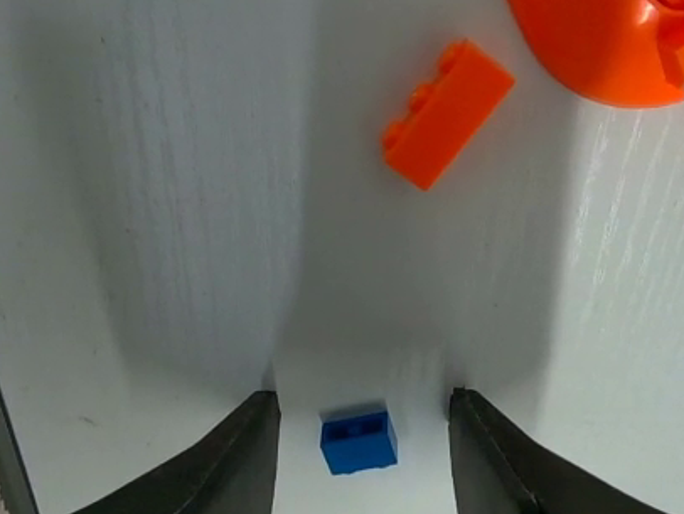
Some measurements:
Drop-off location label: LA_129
Please tell me the depth of point column 256, row 159 as seen from the camera. Give it in centimeters. Return JSON.
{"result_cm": 12.4}
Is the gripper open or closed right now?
The gripper is open.
From point column 282, row 440, how far is the tabletop at column 245, row 149? Give it in centimeters. Return JSON.
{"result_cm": 7.0}
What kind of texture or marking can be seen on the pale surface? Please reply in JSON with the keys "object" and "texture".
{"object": "pale surface", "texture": "faint streaky lines, like wood grain"}
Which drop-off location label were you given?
The drop-off location label is LA_129.
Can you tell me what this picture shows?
A gripper's two dark fingers reach over a pale surface with a small blue brick between them, an orange toy brick further up, and part of a shiny, rounded orange object in the top right corner.
